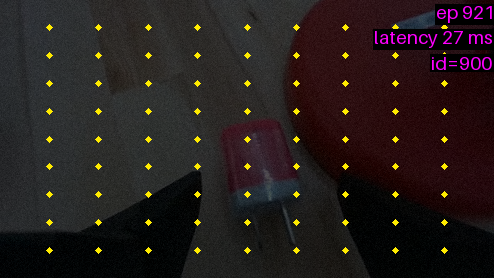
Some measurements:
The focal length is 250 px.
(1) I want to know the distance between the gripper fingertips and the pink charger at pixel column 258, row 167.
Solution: 1.7 cm.
